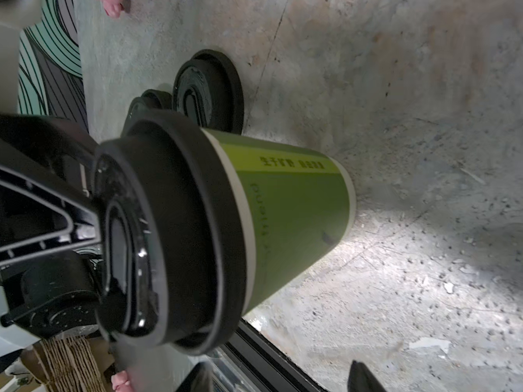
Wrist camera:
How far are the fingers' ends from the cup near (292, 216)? About 5.6 centimetres
